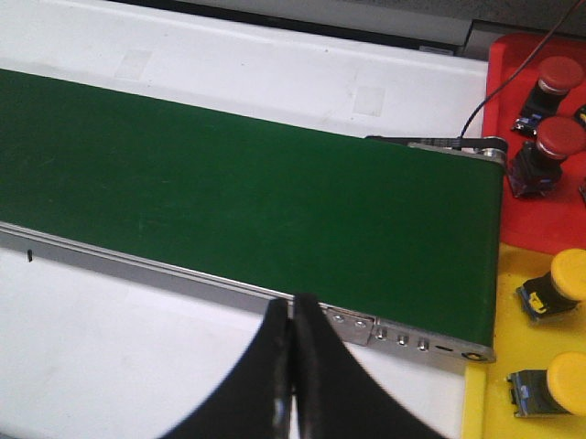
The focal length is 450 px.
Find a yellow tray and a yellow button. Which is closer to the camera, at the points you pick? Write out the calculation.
Yellow tray: pixel (526, 345), depth ≈ 35.9 cm
Yellow button: pixel (566, 372), depth ≈ 27.7 cm
Depths: 27.7 < 35.9
Closer: yellow button
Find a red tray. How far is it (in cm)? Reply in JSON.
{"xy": [548, 224], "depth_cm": 40.8}
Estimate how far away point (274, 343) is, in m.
0.09
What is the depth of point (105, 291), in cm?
39.9
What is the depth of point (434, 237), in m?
0.34
